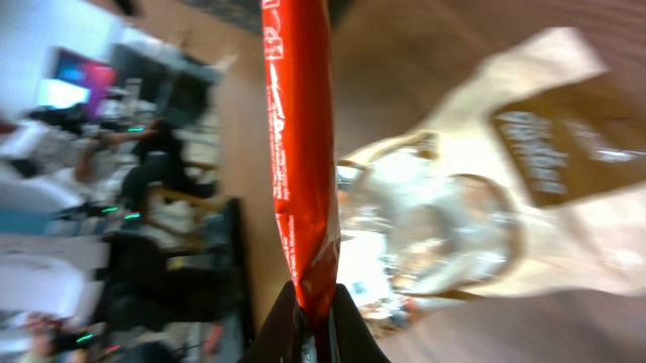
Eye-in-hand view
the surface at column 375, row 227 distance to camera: 0.250m
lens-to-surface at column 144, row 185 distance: 1.876m
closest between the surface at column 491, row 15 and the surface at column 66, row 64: the surface at column 491, row 15
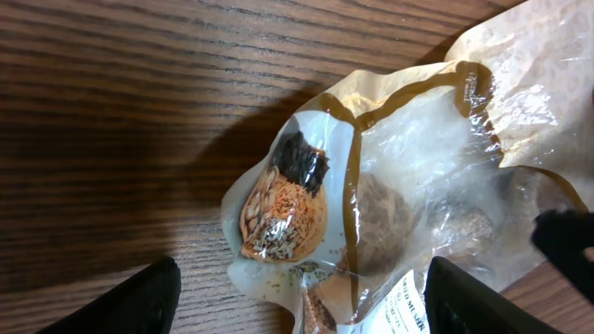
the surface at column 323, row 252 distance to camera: 0.092m
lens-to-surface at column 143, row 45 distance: 0.088m
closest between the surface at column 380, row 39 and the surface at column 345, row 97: the surface at column 345, row 97
